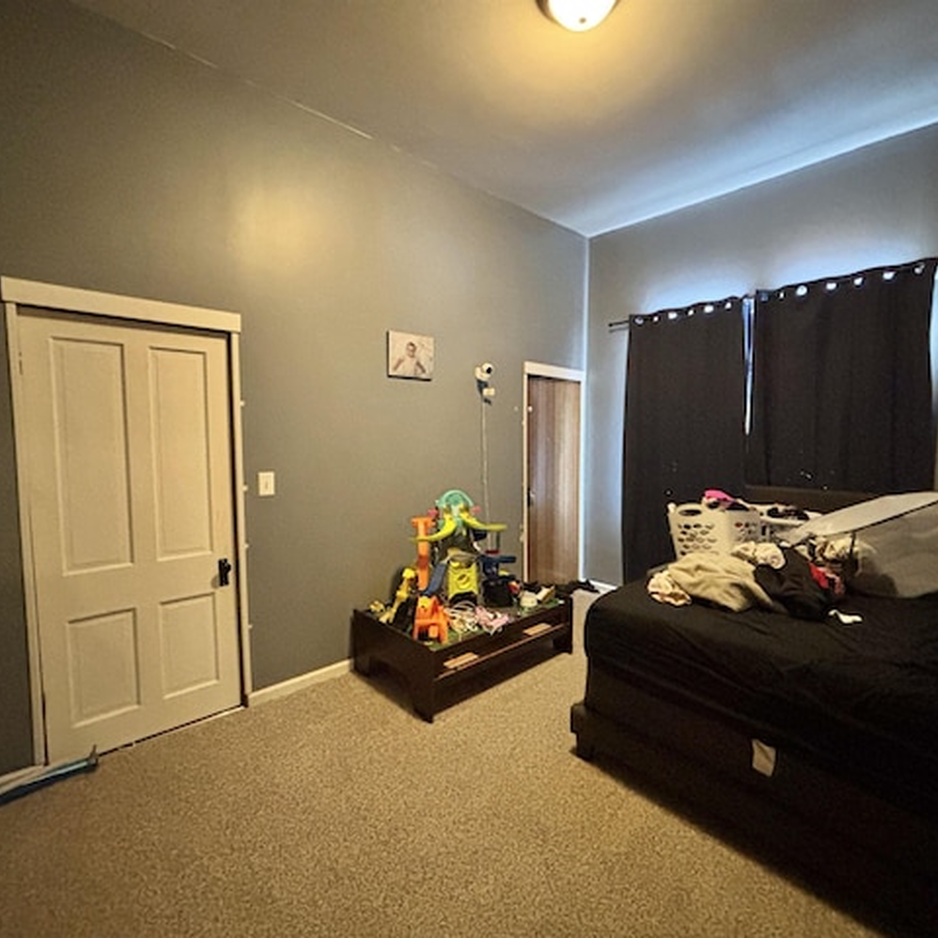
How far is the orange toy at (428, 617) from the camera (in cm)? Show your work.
Opposite edges: (434, 596), (434, 641)
Physical size ≈ 24.0 cm
Apparent size = 641 - 596 = 45 px
Focal length ≈ 480 px
Depth = focal length × physical size / apparent size = 480 × 24.0 / 45 = 256.0 cm
